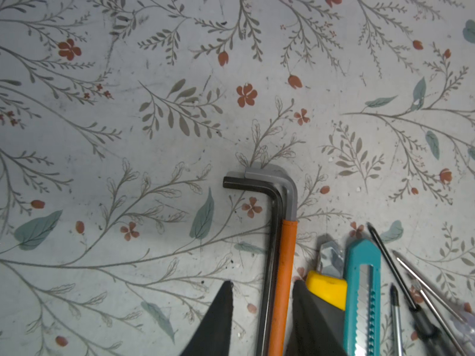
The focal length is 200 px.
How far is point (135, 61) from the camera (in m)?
0.146
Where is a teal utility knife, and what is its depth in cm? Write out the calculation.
Pixel: (361, 341)
Endpoints: (346, 297), (380, 297)
Apparent size = 380 - 346 = 34 px
Actual size: about 2.5 cm
Depth = focal length * actual size / apparent size = 200 * 2.5 / 34 = 14.7 cm
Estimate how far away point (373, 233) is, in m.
0.155
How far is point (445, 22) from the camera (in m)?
0.171
